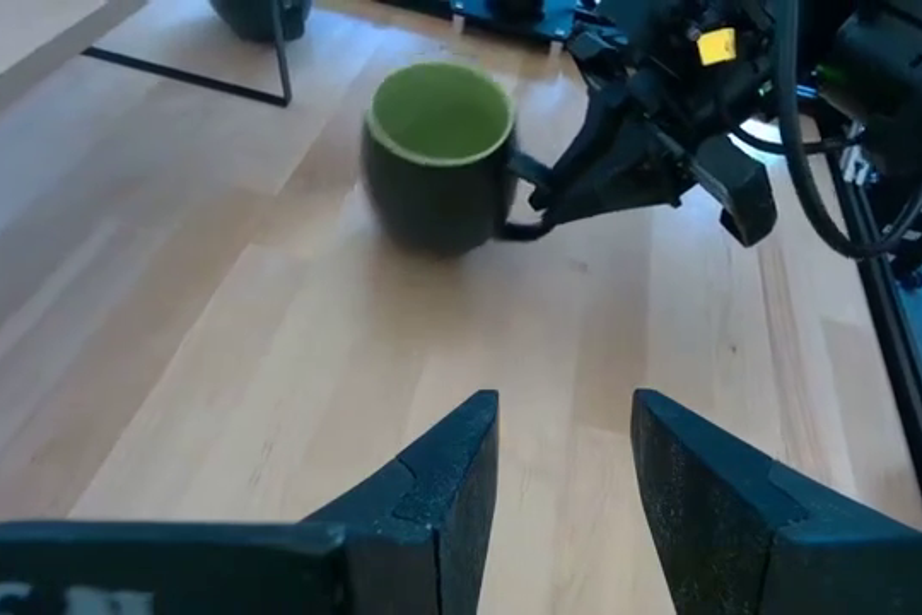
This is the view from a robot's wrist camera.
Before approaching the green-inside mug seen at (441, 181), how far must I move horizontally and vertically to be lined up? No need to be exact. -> Left 5 cm, up 2 cm.
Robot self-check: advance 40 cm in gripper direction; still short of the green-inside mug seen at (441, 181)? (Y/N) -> N.
